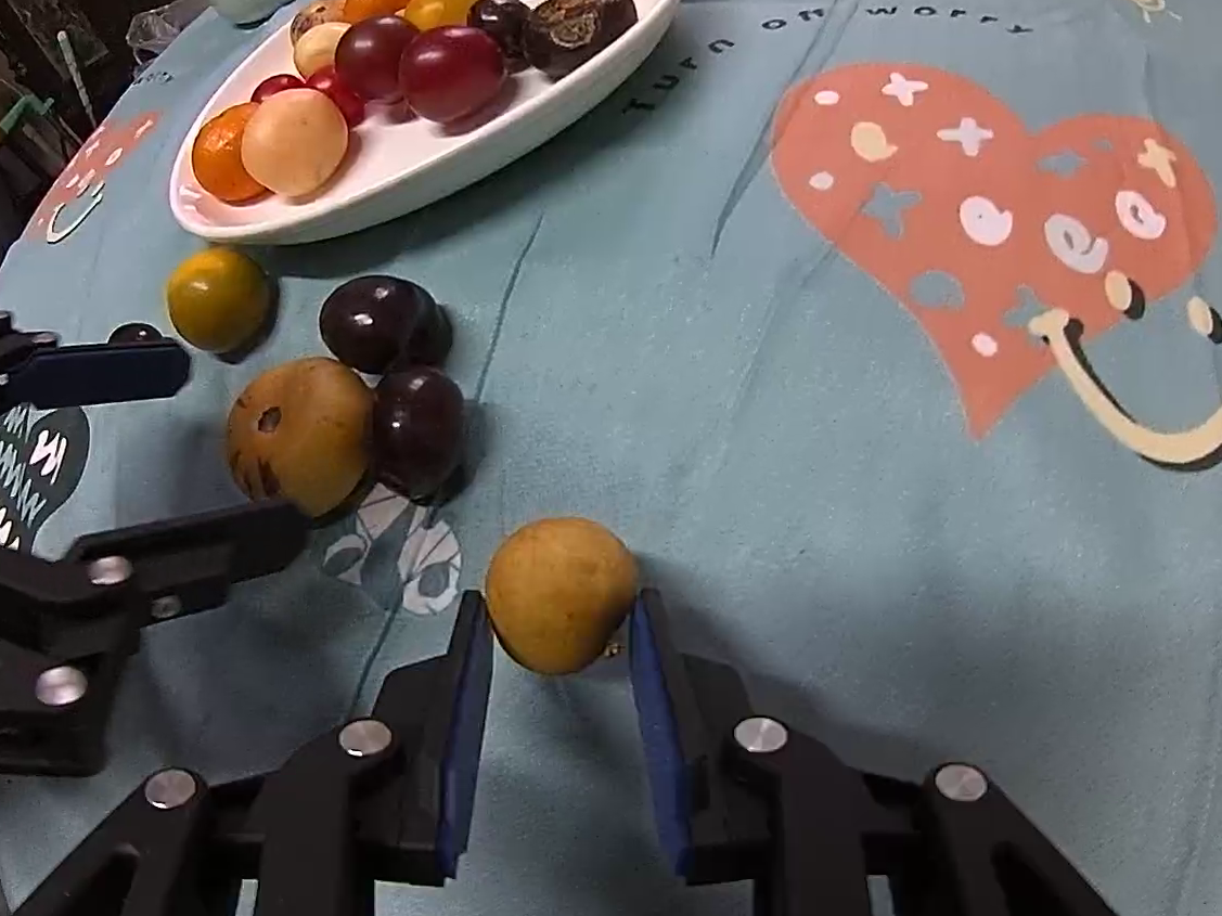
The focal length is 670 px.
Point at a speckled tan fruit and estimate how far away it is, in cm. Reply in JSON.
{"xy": [558, 588], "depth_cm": 10.9}
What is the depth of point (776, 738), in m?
0.076
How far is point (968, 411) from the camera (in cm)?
13.6
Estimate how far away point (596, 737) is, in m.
0.132
